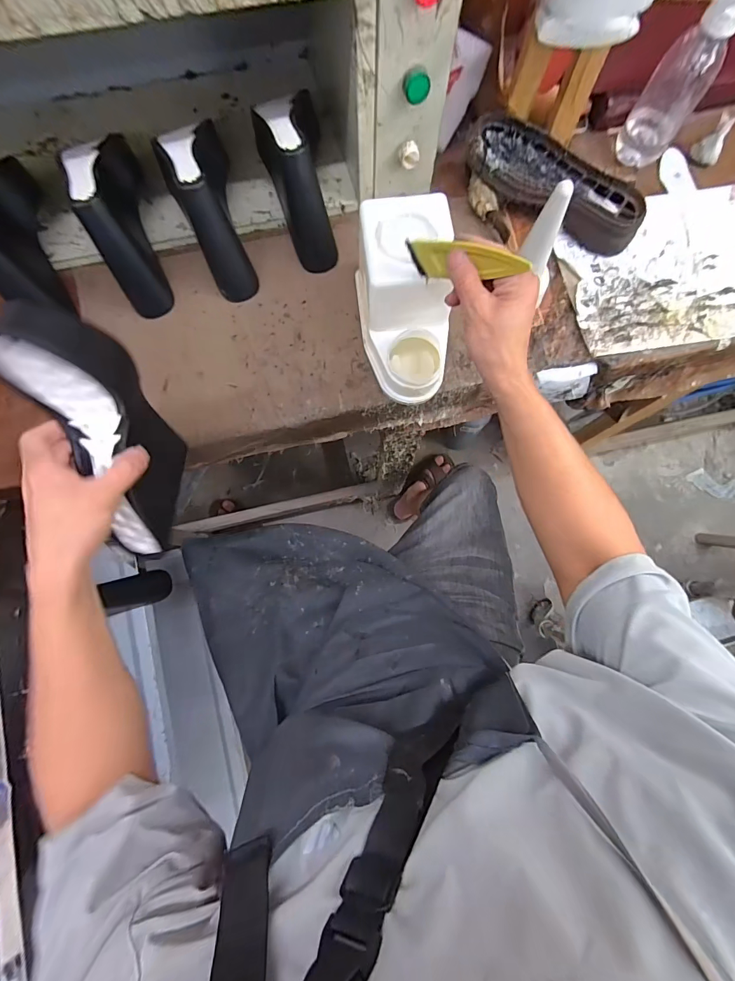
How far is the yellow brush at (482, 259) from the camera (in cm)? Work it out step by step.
Opposite edges: (411, 257), (530, 265)
True span parallel to the image plane ≈ 10.8 cm
Span in pixels = √((530 − 411)² + (265 − 257)²) = 119 px
Focal length ≈ 380 px
Distance from the camera = focal length × true span / span in pixels = 380 × 10.8 / 119 = 34.5 cm
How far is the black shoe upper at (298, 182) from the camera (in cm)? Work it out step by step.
Opposite edges: (276, 99), (327, 272)
True span parallel to the image plane ≈ 23.1 cm
Span in pixels = √((327 − 276)² + (272 − 99)²) = 180 px
Distance from the camera = focal length × true span / span in pixels = 380 × 23.1 / 180 = 48.8 cm
